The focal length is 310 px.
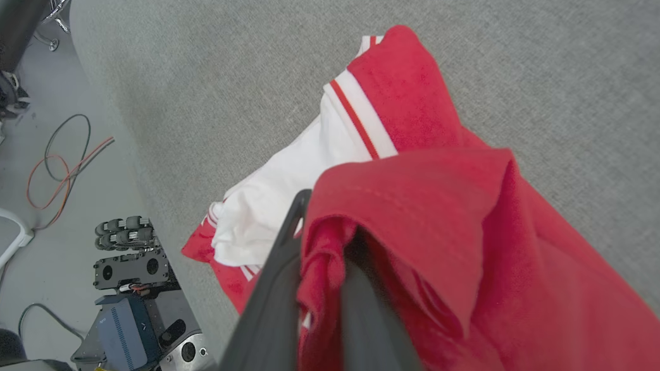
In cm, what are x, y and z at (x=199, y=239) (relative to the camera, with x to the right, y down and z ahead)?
(-9.2, 3.8, 21.5)

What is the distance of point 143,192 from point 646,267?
0.321 meters

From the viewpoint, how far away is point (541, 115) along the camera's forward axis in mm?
150

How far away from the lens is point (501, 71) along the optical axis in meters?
0.158

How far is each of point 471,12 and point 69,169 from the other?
1219mm

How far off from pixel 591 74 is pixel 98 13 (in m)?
0.443

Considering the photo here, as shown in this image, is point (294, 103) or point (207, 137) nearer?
point (294, 103)

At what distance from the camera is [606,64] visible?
5.65 inches

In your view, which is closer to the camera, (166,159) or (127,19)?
(166,159)

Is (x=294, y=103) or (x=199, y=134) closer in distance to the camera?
(x=294, y=103)

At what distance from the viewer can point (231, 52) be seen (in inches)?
8.90

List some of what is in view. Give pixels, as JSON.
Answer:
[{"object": "red-and-white jersey garment", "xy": [442, 196]}]

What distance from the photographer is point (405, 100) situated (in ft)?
0.508

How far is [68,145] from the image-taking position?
96.4cm

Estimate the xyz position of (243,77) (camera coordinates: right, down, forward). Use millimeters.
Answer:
(-63, -79, 219)

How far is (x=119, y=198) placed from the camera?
0.868 m

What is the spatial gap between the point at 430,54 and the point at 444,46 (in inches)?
0.66

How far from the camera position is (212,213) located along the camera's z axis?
213mm
